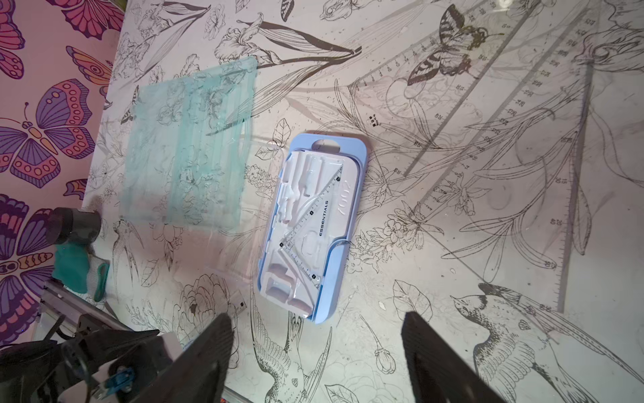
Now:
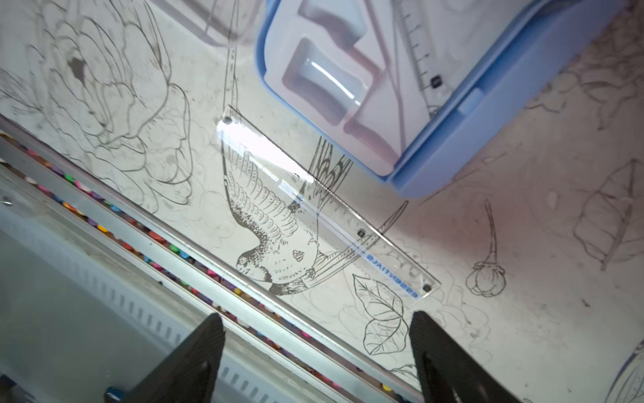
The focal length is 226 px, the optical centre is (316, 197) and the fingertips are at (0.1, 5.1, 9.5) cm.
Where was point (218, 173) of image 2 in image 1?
[250, 341]
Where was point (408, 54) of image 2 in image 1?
[302, 271]
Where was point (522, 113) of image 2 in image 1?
[350, 275]
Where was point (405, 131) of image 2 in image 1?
[311, 297]
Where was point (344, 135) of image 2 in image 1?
[288, 306]
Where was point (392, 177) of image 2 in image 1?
[313, 317]
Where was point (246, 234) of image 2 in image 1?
[267, 376]
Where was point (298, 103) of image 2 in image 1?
[271, 298]
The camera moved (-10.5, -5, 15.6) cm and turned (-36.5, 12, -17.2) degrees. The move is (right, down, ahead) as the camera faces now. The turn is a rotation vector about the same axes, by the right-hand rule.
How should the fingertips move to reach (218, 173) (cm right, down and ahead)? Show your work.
Match in image 1: (250, 341)
Lens distortion: small
Without the rotation = (250, 341) rotated by (36.5, -12, 17.2) degrees = (190, 157)
Parallax in x = 190 − 218 = -28 px
Pixels from centre = 190 − 316 = -126 px
Depth = (focal length × move right − pixels from centre × move ahead) / parallax = (226 × (-10.5) − (-126) × 15.6) / (-28) = (-2373 − (-1965.6)) / (-28) = -407.4 / (-28) = 14.5 cm
Right of the camera = (x − centre x) × depth / focal length = (218 − 316) × 14.5 / 226 = -6.3 cm
Down from the camera = (y − centre y) × depth / focal length = (173 − 197) × 14.5 / 226 = -1.5 cm
Offset = (right, down, depth) − fingertips = (-6.3, -1.5, 14.5) − (0.1, 5.1, 9.5) = (-6.4, -6.6, 5.0) cm
Between the fingers? no
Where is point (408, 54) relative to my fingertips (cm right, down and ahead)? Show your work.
Match in image 1: (302, 271)
Lens distortion: small
Without the rotation = (302, 271) rotated by (36.5, -12, 17.2) degrees = (252, 108)
Parallax in x = 252 − 408 = -156 px
Pixels from centre = 252 − 316 = -64 px
Depth = (focal length × move right − pixels from centre × move ahead) / parallax = (226 × (-10.5) − (-64) × 15.6) / (-156) = (-2373 − (-998.4)) / (-156) = -1374.6 / (-156) = 8.8 cm
Right of the camera ≈ 3.6 cm
Down from the camera ≈ -5.2 cm
Offset = (right, down, depth) − fingertips = (3.6, -5.2, 8.8) − (0.1, 5.1, 9.5) = (3.5, -10.3, -0.7) cm
Between the fingers? no
